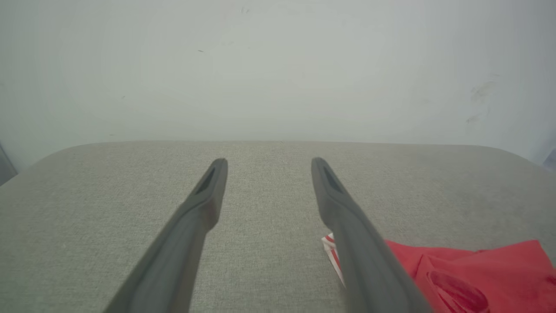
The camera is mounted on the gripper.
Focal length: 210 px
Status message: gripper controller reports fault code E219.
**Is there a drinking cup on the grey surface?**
No, there is not.

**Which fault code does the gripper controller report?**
E219

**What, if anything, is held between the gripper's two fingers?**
The gripper is holding nothing between its fingers.

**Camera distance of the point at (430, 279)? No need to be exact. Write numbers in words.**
Nineteen centimetres

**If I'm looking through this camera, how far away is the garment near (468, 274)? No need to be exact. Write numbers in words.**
Twenty centimetres

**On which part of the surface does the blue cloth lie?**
The cloth is red, not blue.

